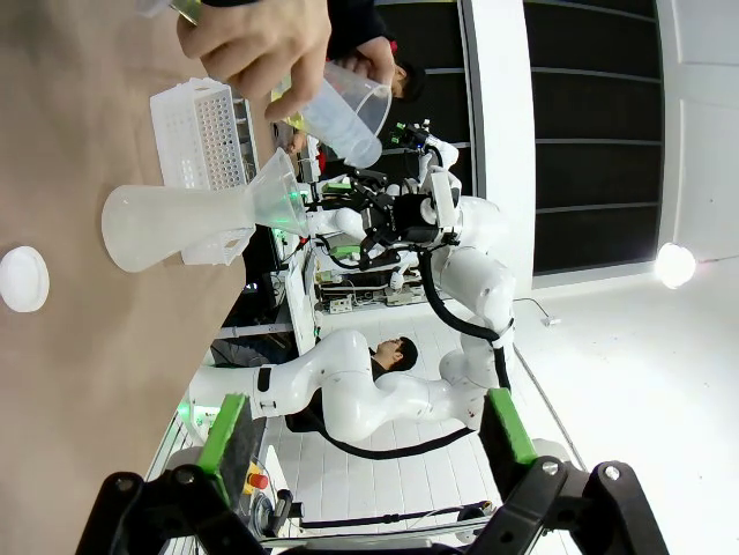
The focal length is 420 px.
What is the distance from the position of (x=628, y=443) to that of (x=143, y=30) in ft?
11.735

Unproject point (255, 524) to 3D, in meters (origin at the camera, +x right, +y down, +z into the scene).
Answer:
(-0.285, 0.610, 0.920)

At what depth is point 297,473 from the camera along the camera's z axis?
114.53 inches

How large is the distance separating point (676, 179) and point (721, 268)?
134.7 cm

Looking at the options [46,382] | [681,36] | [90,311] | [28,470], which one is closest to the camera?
[28,470]

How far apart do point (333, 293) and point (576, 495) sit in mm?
4961

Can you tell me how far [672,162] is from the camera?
14.491 ft

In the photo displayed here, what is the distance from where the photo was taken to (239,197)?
0.420 m

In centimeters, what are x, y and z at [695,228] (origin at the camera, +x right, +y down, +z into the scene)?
(426.6, -72.9, 421.4)

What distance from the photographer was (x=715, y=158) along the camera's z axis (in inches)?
141.27

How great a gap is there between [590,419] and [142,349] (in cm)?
342.0

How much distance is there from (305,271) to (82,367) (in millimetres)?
2051

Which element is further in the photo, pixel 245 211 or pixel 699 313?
pixel 699 313

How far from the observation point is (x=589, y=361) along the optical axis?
362.7 cm

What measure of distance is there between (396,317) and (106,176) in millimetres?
4459

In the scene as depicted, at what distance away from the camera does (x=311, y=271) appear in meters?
2.601

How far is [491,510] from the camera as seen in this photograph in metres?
1.212

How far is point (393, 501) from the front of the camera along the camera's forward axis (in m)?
2.614

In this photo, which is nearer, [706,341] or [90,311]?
[90,311]

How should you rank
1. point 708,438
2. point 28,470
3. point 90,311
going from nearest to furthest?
point 28,470, point 90,311, point 708,438

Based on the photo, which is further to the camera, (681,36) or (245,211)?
(681,36)

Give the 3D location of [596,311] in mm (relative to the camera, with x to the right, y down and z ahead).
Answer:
(2696, 319, 4423)

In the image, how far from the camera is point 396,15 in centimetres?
401.1
